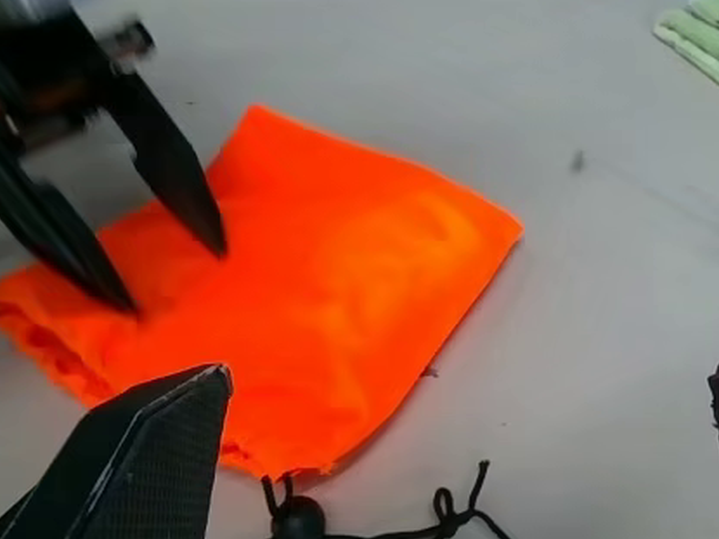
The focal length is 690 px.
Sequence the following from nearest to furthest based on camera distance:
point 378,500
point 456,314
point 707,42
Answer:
1. point 378,500
2. point 456,314
3. point 707,42

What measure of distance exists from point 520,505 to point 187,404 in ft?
0.531

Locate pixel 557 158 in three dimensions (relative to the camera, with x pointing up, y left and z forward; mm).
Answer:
(65, -117, 402)

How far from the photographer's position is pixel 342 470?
0.735 feet

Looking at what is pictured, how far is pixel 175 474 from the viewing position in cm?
8.0

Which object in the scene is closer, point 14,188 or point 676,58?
point 14,188

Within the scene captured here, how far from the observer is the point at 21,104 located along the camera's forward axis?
0.809ft

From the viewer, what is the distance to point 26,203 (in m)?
0.245

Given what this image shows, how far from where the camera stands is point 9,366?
250mm

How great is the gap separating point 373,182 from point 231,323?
10.0cm

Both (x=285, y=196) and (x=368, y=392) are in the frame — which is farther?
(x=285, y=196)

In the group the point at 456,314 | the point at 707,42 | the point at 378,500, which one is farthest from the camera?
the point at 707,42

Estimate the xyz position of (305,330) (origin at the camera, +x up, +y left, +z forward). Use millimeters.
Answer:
(-23, 19, 252)

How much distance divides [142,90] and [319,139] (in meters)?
0.087

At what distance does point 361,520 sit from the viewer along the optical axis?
21.0cm

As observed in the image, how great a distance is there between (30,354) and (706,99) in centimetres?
47.8

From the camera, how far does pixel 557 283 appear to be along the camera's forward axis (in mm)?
312

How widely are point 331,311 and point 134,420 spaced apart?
0.183 meters

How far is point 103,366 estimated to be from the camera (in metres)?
0.239

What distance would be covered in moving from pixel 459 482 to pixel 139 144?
18.6 cm

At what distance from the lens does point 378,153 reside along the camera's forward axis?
0.333 m

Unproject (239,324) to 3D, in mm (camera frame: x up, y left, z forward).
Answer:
(-21, 44, 257)
